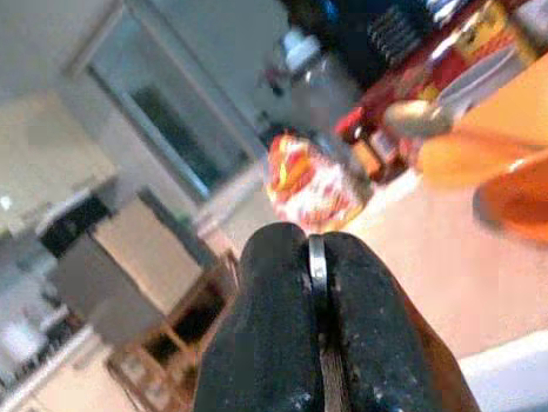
Q1. The spot at x=280, y=173 is how far from the camera? [mm] Digits only.
A1. 652

Q2. How far away does the spot at x=280, y=317 sit from the point where this was shot? [mm] Digits only.
A2. 64

Q3. If I'm looking through this camera, how far away is the spot at x=520, y=240? [mm] Digits only.
A3. 309

Q4. Could you check if the spot at x=286, y=86 is closer to the camera than 480 mm?
A4. no

